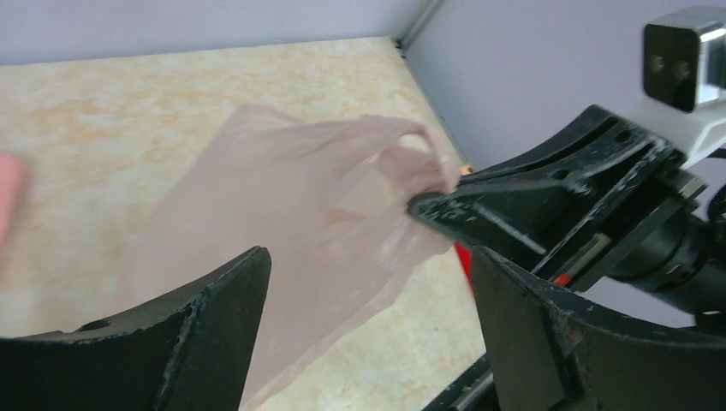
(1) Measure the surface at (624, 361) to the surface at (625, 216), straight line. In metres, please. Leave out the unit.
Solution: 0.162
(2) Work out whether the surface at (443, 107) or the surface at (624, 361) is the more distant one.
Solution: surface at (443, 107)
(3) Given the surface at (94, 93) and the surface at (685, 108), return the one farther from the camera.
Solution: surface at (94, 93)
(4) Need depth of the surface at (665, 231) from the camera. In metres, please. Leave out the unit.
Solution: 0.198
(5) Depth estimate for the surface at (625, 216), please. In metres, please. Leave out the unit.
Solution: 0.190
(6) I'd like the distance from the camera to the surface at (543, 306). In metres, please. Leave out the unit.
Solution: 0.090
